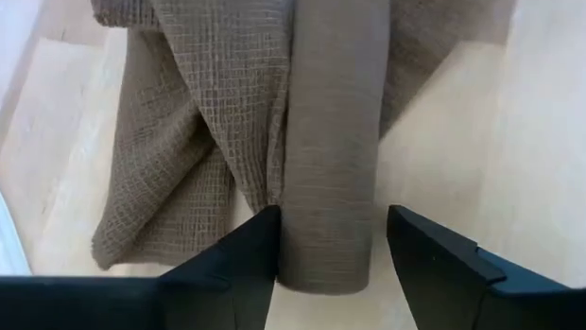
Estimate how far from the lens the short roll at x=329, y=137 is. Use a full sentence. From the lens, the short roll at x=329, y=137 is about 96 millimeters away.
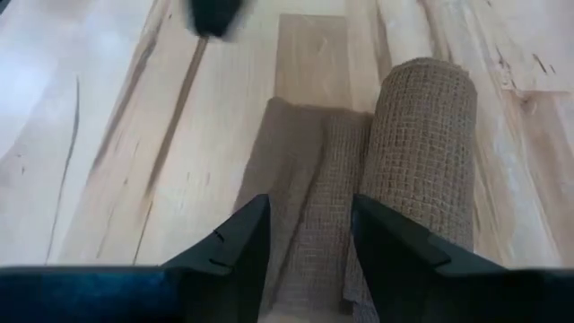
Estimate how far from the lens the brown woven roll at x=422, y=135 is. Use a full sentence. From the lens, the brown woven roll at x=422, y=135 is about 112 millimeters away.
